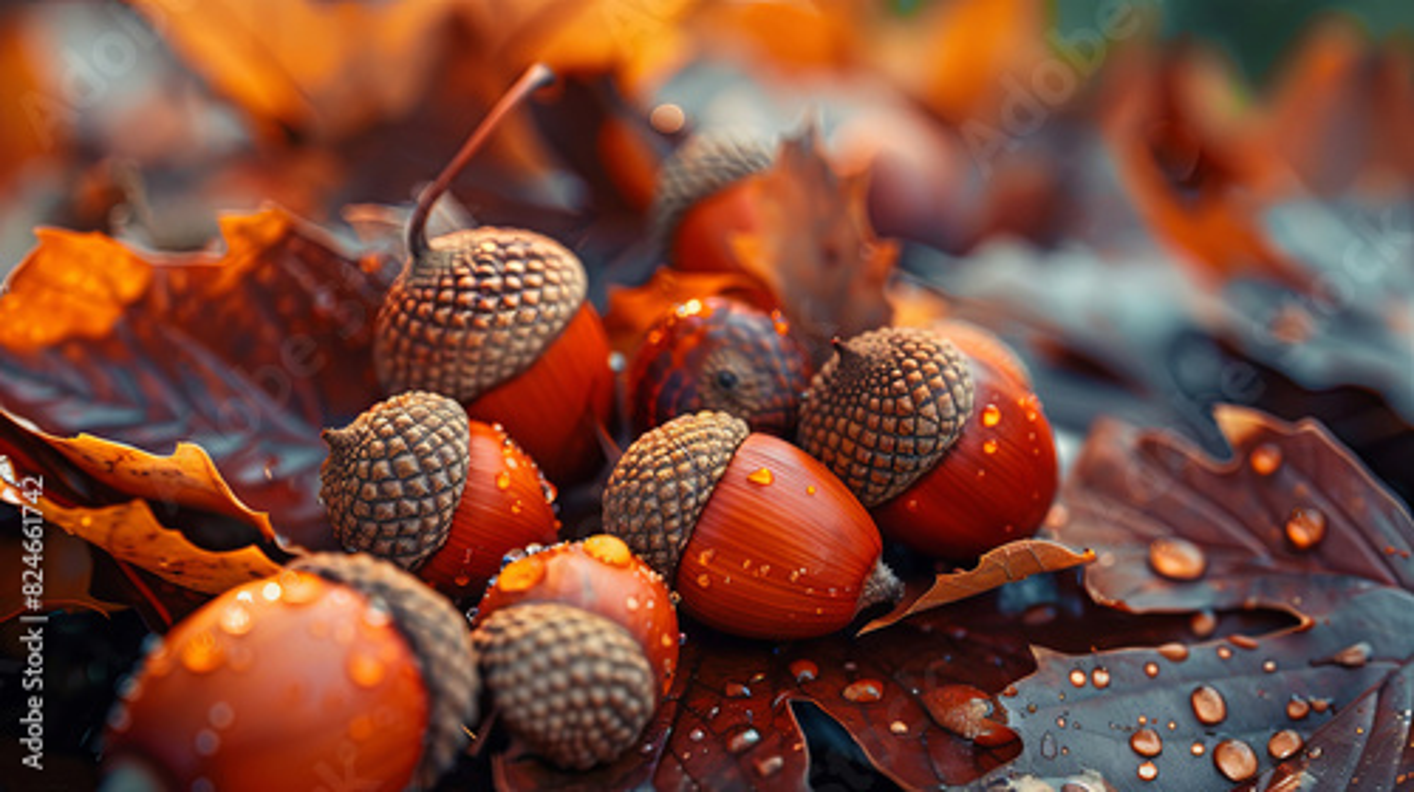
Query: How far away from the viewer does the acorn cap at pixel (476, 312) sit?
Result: 0.130m.
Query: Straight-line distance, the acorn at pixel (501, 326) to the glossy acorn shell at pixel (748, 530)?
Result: 0.029m.
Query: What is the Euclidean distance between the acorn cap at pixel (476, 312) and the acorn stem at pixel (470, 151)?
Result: 0.013m.
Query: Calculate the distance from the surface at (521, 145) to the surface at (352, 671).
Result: 0.103m.
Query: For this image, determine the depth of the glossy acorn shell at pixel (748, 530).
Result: 0.118m.
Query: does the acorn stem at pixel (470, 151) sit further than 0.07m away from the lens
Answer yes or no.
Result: Yes.
